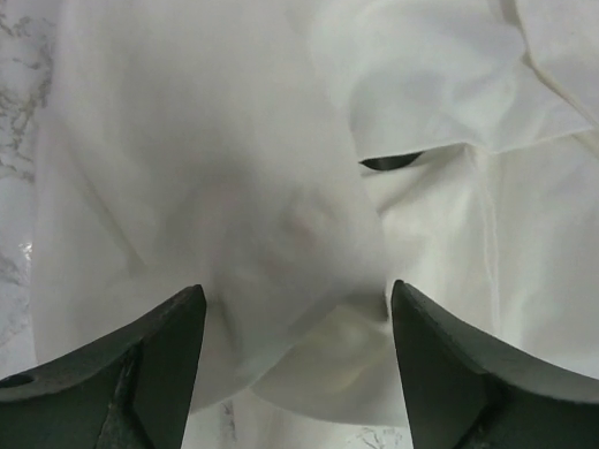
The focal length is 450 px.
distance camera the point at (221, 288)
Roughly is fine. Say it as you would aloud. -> One hundred fifty-seven millimetres.
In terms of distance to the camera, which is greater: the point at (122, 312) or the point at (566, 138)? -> The point at (566, 138).
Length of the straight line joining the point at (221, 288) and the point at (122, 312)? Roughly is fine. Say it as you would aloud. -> Forty-one millimetres.
